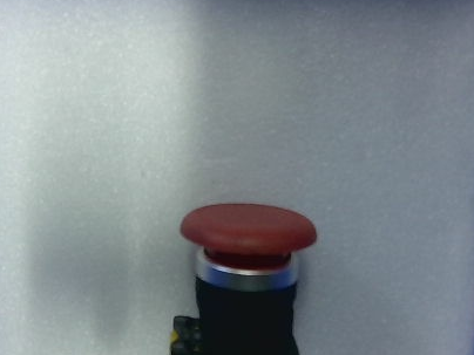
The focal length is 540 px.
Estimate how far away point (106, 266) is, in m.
0.178
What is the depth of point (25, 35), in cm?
16.8
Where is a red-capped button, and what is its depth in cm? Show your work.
Pixel: (245, 236)
Endpoints: (184, 236), (316, 236)
Size in pixels = 316 - 184 = 132 px
Physical size ≈ 3.6 cm
Depth = focal length · physical size / size in pixels = 540 · 3.6 / 132 = 14.7 cm
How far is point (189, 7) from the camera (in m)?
0.167
